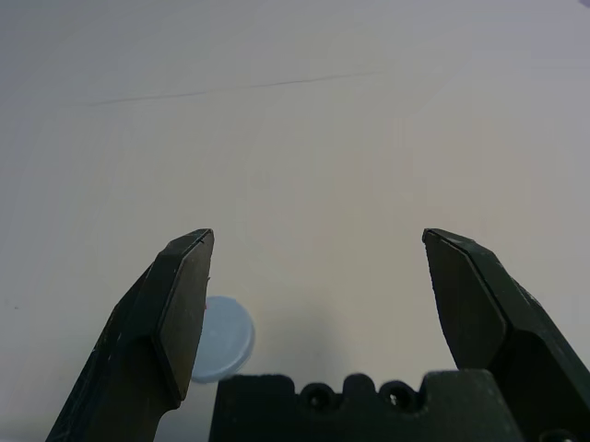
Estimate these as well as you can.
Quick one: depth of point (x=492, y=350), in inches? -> Close to 3 in.
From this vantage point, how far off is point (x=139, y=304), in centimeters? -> I'd estimate 9 cm.
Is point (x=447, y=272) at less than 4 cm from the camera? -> No
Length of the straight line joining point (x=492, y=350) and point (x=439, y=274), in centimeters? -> The distance is about 3 cm.
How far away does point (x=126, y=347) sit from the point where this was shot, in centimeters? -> Approximately 8 cm.
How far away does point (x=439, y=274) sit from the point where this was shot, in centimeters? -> It's about 11 cm away.
